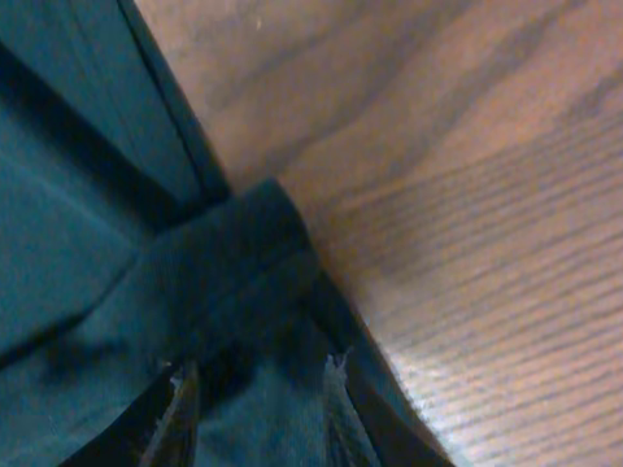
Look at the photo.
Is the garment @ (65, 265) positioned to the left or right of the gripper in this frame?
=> left
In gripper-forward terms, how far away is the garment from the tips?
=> 4.6 cm
